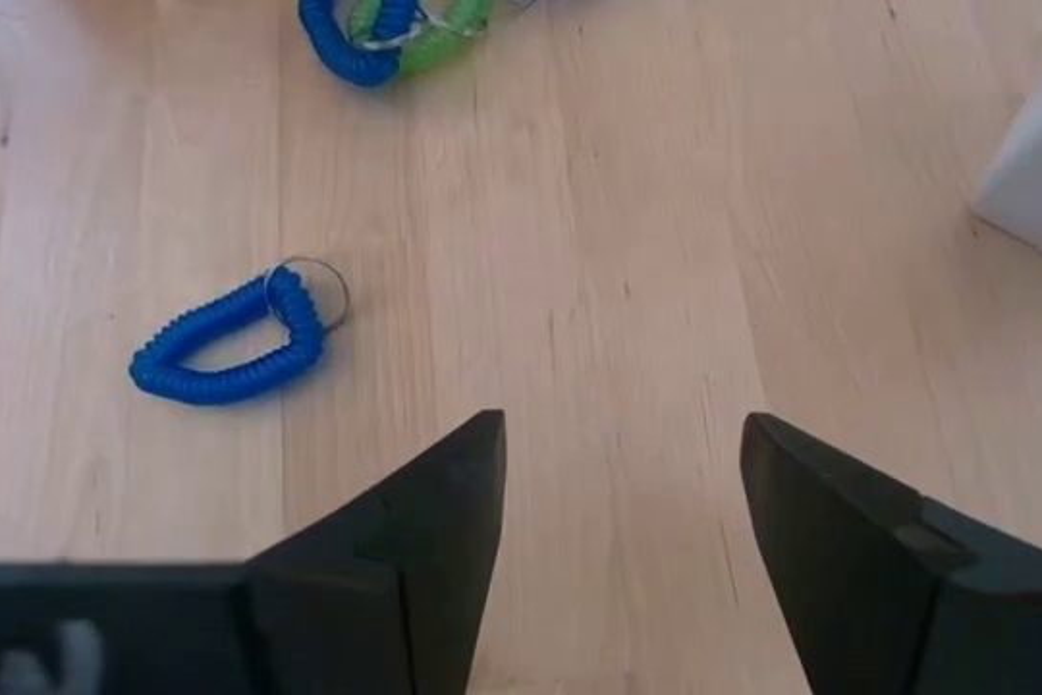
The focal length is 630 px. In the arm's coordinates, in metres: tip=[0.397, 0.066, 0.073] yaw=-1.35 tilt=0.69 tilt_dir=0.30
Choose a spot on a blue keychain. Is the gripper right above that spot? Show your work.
Blue keychain: at (228, 352)
Spot straight below the gripper: (622, 494)
Error right in the picture ≈ -0.117 m
Error up in the picture ≈ 0.042 m
Picture right, in the arm's axes = (cos(yaw), sin(yaw)) = (cos(-1.35), sin(-1.35)) = (0.219, -0.976)
Picture up, in the arm's axes = (-sin(yaw), cos(yaw)) = (0.976, 0.219)
Move = error right * picture right + error up * picture up = -0.117 * (0.219, -0.976) + 0.042 * (0.976, 0.219) = (0.015, 0.123) m
Target = tip + move = (0.397, 0.066) + (0.015, 0.123) = (0.412, 0.189) m
Distance to move = sqrt(0.015^2 + 0.123^2) = 0.124 m
Lined up (within 0.02 m)? 0.124 >= 0.02, so no
